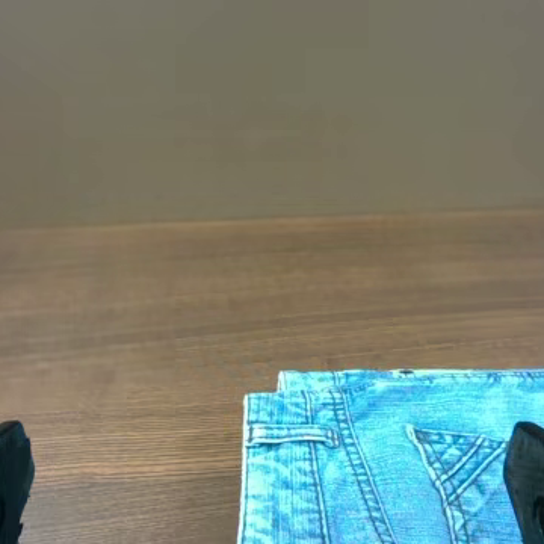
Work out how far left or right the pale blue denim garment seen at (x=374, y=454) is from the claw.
Right: 5.6 cm.
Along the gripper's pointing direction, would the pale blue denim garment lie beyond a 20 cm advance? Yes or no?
No.
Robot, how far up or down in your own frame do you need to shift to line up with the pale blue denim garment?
Down: 13.5 cm.
